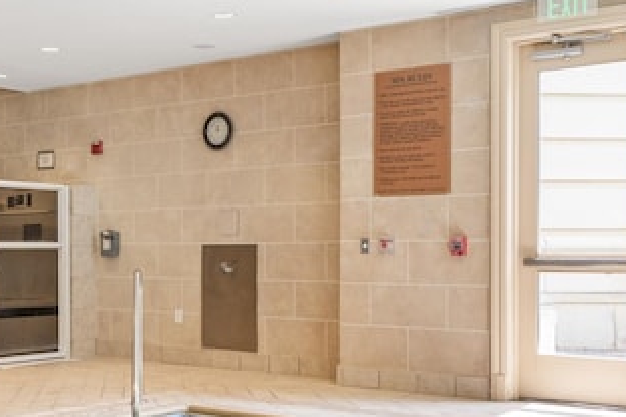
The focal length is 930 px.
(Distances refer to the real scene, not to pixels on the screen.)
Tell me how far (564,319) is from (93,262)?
4.34m

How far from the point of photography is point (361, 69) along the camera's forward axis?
6840mm

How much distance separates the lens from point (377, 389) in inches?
259

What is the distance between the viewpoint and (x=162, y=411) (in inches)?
217

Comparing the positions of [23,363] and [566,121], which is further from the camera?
[23,363]

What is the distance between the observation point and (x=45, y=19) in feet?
20.7

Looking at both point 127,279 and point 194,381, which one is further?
point 127,279

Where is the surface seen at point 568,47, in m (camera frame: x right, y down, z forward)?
(1.59, -1.01, 6.21)

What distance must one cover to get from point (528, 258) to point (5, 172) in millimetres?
5374

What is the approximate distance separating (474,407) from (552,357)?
70cm

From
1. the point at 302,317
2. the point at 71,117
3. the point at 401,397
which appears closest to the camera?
the point at 401,397

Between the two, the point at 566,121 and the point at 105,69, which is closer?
the point at 566,121

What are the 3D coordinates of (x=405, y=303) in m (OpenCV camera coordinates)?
(0.64, 0.66, 6.60)

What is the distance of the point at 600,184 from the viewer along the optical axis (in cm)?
609

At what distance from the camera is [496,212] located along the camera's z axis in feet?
20.5

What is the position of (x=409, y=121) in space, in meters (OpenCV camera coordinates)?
(0.65, -0.59, 6.60)

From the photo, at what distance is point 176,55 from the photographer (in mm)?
7538

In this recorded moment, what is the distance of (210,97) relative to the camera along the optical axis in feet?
25.8

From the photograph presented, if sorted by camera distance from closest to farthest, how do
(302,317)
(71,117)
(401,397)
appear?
1. (401,397)
2. (302,317)
3. (71,117)

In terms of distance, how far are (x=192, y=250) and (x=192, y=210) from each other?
13.6 inches

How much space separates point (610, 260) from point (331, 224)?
208 cm

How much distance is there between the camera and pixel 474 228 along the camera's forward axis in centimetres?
636

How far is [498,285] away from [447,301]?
38 cm
